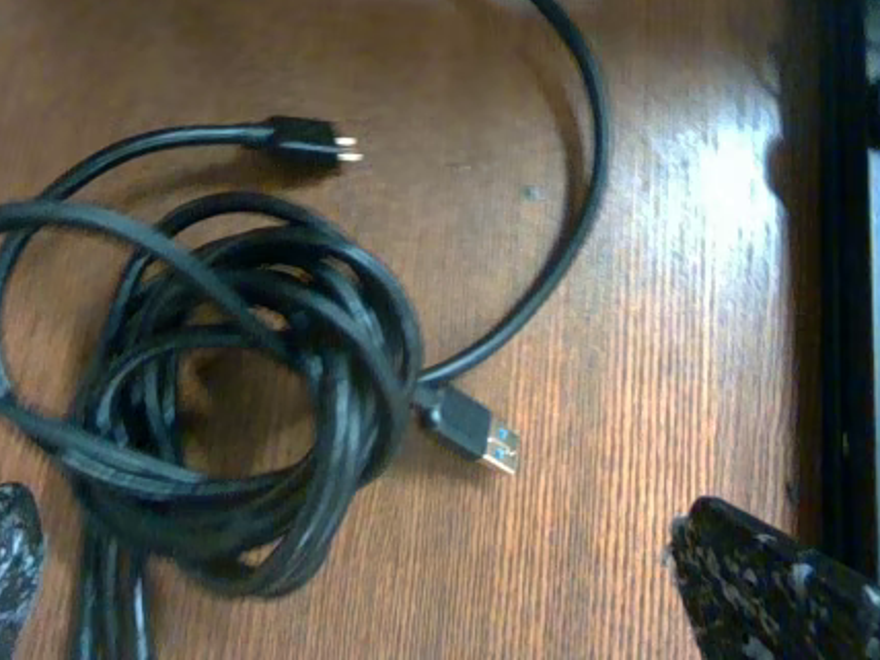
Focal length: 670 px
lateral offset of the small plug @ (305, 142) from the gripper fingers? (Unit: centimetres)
1.9 centimetres left

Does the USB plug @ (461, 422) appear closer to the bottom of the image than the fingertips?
no

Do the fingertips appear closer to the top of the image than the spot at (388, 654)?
yes

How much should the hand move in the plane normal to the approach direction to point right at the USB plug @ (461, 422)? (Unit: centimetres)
2.4 centimetres right, 3.9 centimetres down

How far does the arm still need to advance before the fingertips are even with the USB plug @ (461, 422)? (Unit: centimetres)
7.6 centimetres

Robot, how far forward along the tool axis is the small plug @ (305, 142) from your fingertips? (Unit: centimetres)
12.5 centimetres

